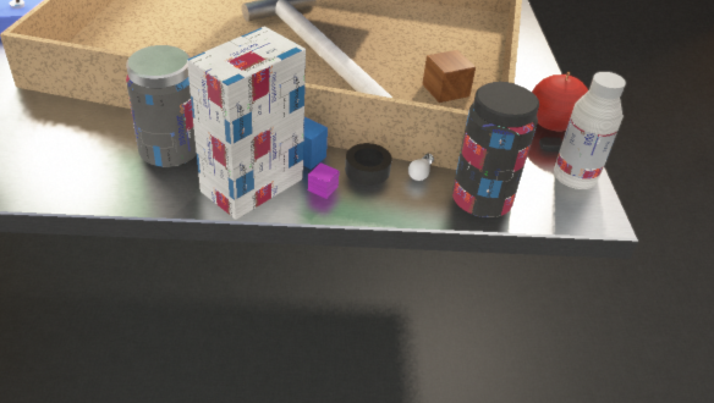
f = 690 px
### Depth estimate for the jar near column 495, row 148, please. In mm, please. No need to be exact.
656 mm

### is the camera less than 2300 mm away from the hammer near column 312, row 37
yes

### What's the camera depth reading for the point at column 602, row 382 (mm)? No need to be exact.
1327 mm

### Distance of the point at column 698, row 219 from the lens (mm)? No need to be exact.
1681 mm

